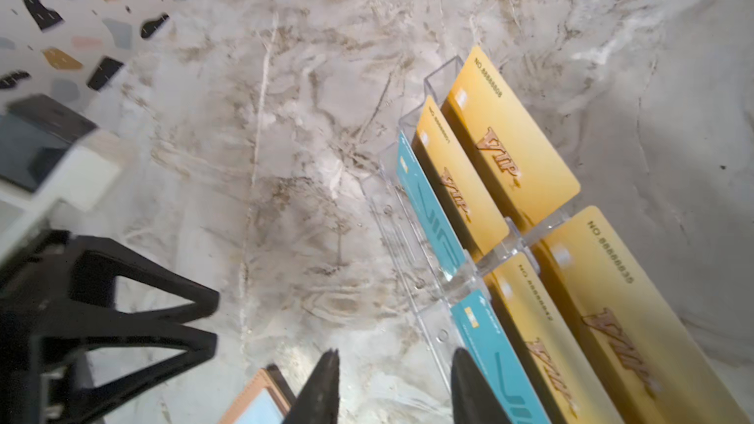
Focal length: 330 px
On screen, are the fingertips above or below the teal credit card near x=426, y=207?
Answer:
below
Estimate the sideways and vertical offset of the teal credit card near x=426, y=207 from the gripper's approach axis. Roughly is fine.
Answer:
right 2 cm, down 2 cm
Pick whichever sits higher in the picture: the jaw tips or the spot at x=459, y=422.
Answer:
the jaw tips
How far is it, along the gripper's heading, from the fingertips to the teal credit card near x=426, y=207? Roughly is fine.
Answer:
12 cm
